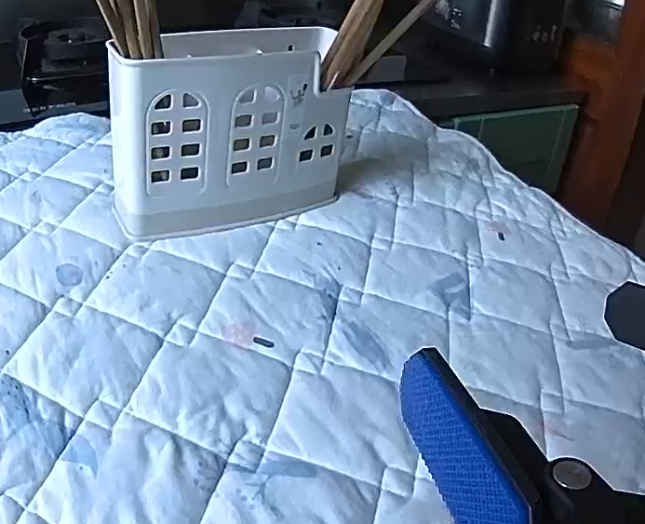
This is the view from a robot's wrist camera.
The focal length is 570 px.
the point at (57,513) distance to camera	23.1 centimeters
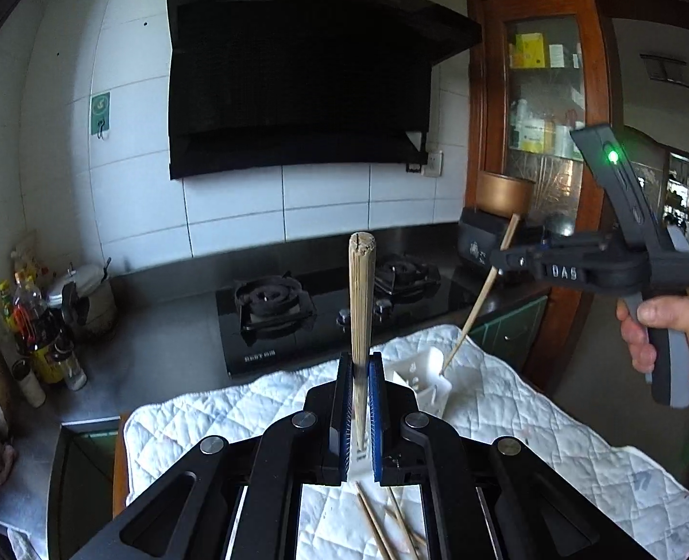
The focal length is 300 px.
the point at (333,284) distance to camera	95.6 centimeters
